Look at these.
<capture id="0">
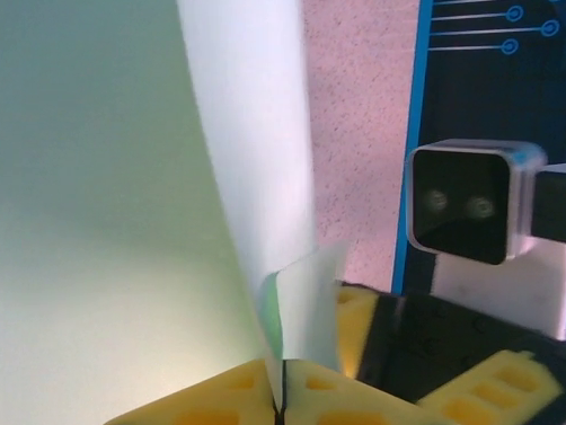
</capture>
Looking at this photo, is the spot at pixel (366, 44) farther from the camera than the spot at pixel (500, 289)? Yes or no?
Yes.
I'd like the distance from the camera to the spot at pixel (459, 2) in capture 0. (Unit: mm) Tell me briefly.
Close to 562 mm.
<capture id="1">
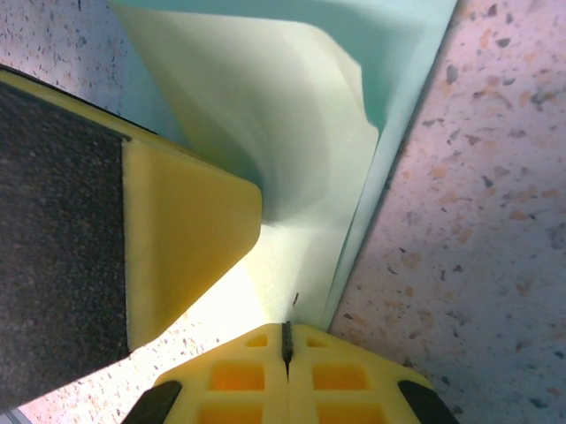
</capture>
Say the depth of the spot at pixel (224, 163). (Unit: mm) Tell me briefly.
The camera is 97 mm from the spot at pixel (224, 163).
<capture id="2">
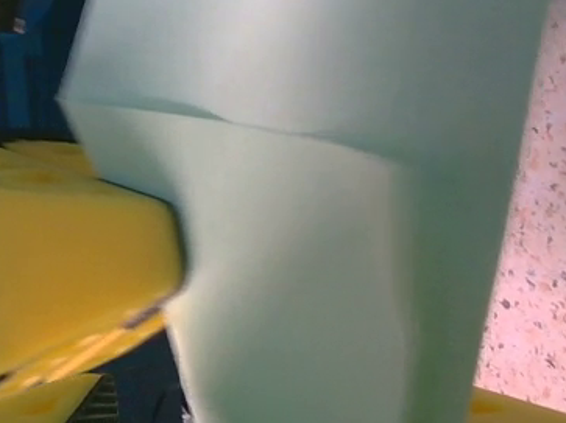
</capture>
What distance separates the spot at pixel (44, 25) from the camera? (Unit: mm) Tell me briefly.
Looks like 719 mm.
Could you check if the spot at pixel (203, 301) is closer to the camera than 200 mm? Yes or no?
Yes.
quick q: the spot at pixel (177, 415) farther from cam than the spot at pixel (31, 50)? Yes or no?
No.
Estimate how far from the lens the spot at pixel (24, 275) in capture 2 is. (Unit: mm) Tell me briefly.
I'd estimate 96 mm.
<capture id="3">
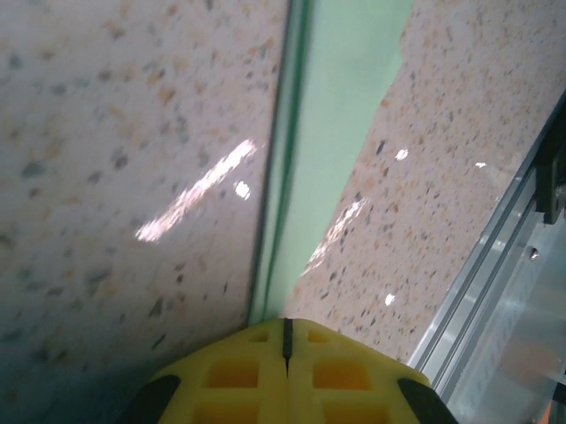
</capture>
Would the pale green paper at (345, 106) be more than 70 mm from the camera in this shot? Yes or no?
Yes.
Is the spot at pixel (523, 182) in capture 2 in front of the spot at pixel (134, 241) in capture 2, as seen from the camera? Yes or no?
No.
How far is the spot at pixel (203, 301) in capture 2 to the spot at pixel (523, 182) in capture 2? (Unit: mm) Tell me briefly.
The distance is about 144 mm.
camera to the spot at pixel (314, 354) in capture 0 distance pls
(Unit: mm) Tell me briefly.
Estimated at 151 mm.
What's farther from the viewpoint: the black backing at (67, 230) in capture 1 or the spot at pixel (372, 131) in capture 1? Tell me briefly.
Looks like the spot at pixel (372, 131) in capture 1.
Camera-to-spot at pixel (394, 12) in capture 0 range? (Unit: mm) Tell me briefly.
The depth is 445 mm.
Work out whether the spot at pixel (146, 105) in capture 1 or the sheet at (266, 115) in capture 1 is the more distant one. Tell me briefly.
That's the spot at pixel (146, 105) in capture 1.
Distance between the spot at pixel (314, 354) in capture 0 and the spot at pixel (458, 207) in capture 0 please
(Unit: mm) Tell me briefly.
~75 mm
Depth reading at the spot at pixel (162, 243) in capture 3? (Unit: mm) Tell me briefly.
I'd say 68 mm.
